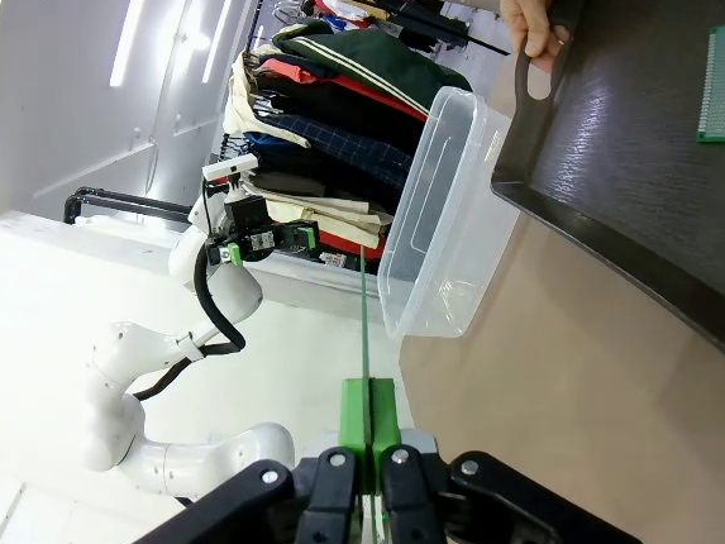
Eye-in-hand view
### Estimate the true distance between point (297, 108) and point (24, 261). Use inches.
Around 55.3in.

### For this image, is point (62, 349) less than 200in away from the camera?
yes

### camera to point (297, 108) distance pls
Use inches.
It's roughly 64.3in from the lens.

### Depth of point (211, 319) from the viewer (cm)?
The depth is 63.5cm.

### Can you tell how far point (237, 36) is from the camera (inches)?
It's roughly 204.5in from the lens.

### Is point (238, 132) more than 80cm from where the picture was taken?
yes

